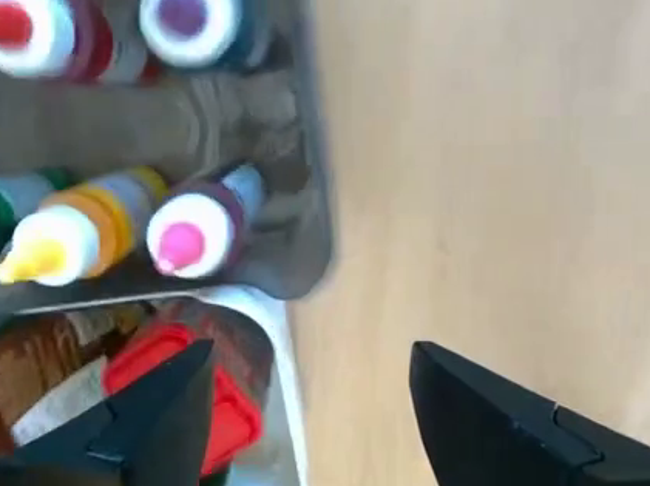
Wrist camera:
The brown packet at pixel (31, 377) is not as close as the pink cap at pixel (187, 238) to which side edge of the photo, right or left?
=> Right
If the pink cap at pixel (187, 238) is struck on the side facing away from the brown packet at pixel (31, 377), which way does it get knocked from the camera's view, right or left?
=> Left
Reading the picture as a north-up map, is the pink cap at pixel (187, 238) further south than the brown packet at pixel (31, 377)?
=> No
